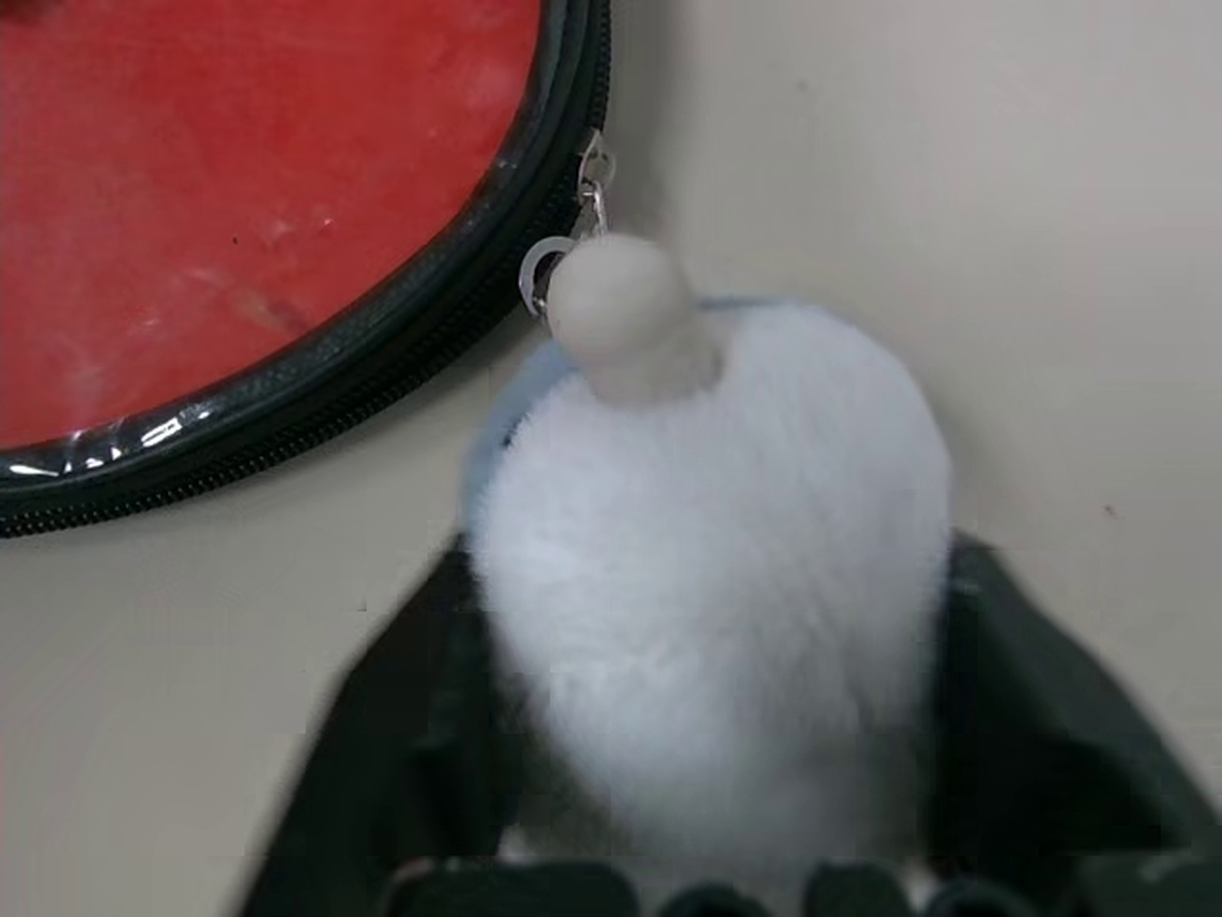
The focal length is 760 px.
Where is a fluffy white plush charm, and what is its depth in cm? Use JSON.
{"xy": [711, 486], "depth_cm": 6.7}
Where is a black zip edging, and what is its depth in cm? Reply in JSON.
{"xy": [316, 415], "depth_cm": 12.4}
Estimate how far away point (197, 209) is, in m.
0.12
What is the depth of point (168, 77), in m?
0.13
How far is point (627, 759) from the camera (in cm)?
6.7
